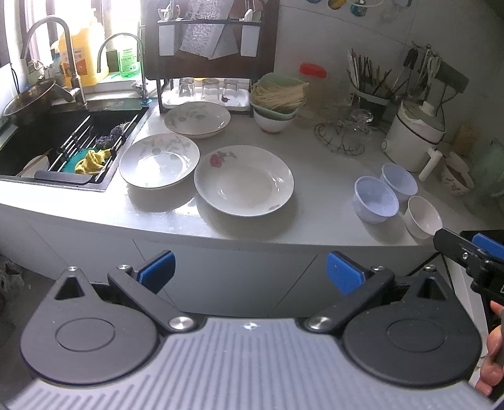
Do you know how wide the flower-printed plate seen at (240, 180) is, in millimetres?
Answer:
Approximately 200mm.
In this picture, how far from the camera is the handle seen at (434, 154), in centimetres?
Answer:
The depth is 51.9cm.
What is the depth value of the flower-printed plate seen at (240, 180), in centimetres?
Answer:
I'd say 51.2cm.
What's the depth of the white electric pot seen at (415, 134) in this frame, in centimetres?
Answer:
About 54.3cm from the camera.
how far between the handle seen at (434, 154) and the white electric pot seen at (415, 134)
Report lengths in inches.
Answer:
Approximately 3.1in.
